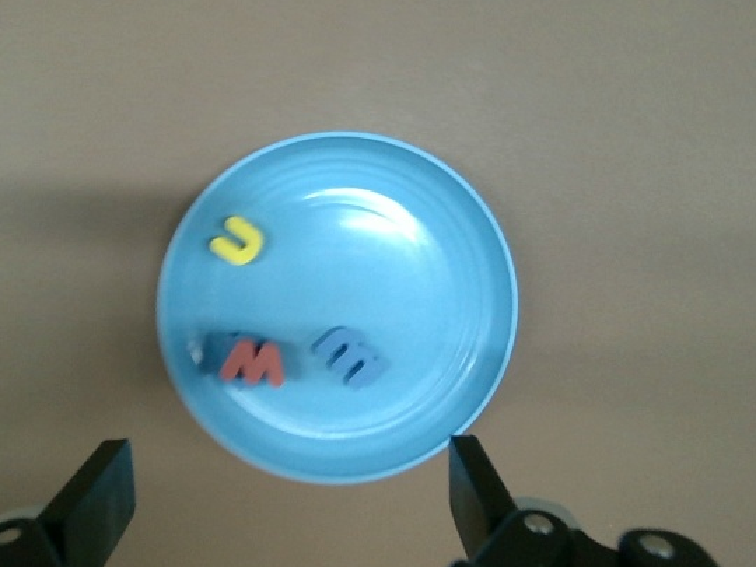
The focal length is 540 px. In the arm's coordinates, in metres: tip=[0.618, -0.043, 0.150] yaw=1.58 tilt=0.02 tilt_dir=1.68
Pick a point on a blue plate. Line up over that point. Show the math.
Blue plate: at (382, 248)
Going straight down, the gripper lands at: (300, 321)
Gap right in the image ≈ 0.047 m
Gap up in the image ≈ 0.042 m
Image right, in the arm's axes = (cos(yaw), sin(yaw)) = (cos(1.58), sin(1.58)) = (-0.009, 1.000)
Image up, in the arm's axes = (-sin(yaw), cos(yaw)) = (-1.000, -0.009)
Move = gap right × image right + gap up × image up = 0.047 × (-0.009, 1.000) + 0.042 × (-1.000, -0.009) = (-0.042, 0.047) m
Goal = tip + move = (0.618, -0.043) + (-0.042, 0.047) = (0.576, 0.004) m
Distance to move = √((-0.042)² + 0.047²) = 0.063 m
Lined up before the move (within 0.02 m)? 0.063 ≥ 0.02, so no
